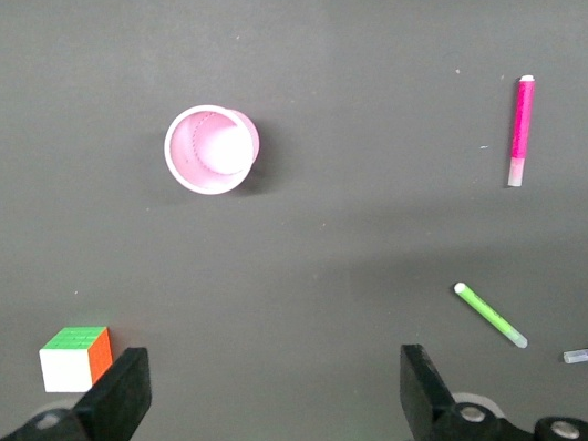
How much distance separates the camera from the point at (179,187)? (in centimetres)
approx. 54.6 cm
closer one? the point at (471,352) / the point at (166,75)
the point at (166,75)
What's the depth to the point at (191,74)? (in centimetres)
approx. 51.1 cm
